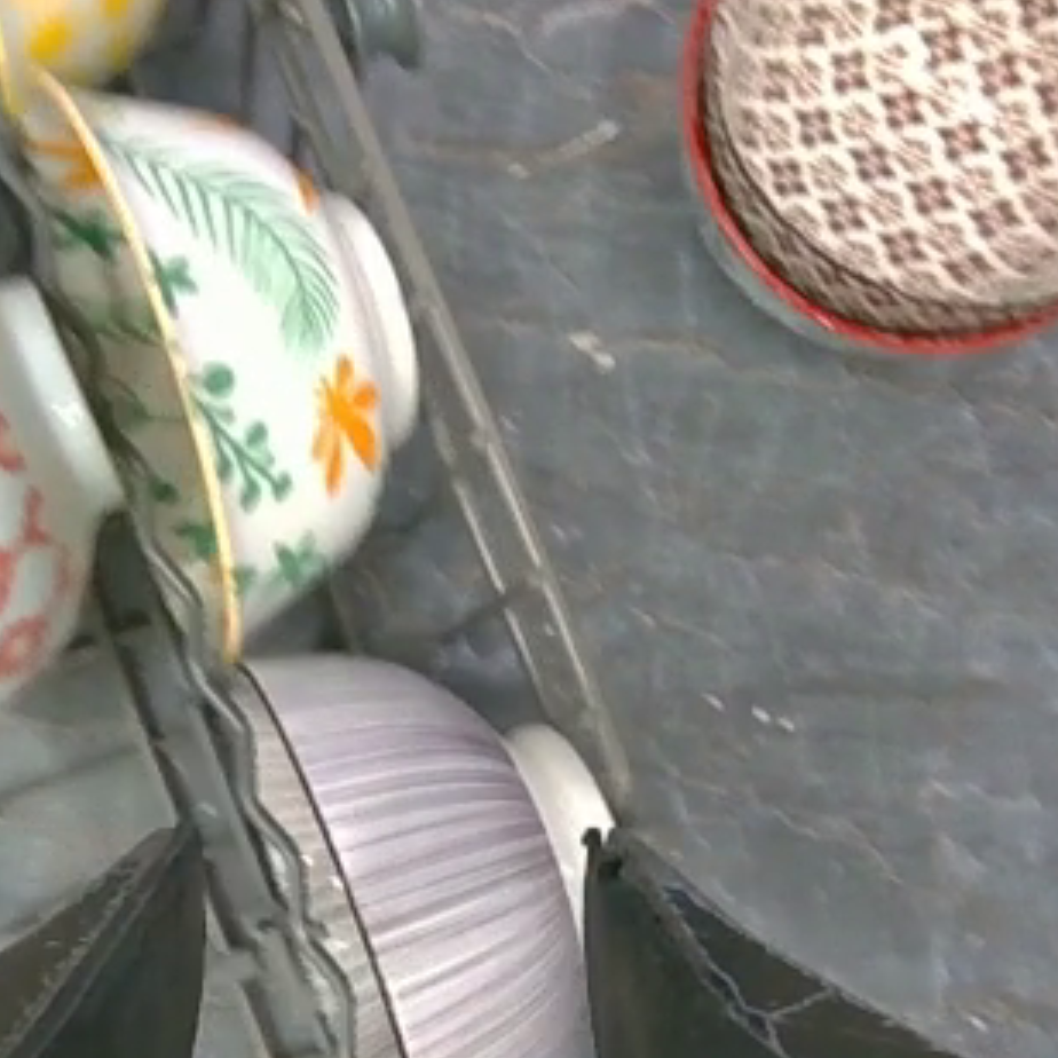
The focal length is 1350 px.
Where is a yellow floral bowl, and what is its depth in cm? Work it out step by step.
Location: (276, 273)
Edge pixels: (136, 102), (351, 551)
Size in the image = √((351 - 136)² + (551 - 102)²) = 498 px
Real size ≈ 9.0 cm
Distance = focal length · real size / size in the image = 1350 · 9.0 / 498 = 24.4 cm
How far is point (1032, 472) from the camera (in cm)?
37.4
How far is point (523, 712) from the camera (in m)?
0.351
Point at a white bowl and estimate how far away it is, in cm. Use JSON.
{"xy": [434, 829], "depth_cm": 23.0}
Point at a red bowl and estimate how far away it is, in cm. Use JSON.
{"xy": [733, 252], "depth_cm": 31.3}
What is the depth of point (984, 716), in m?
0.367
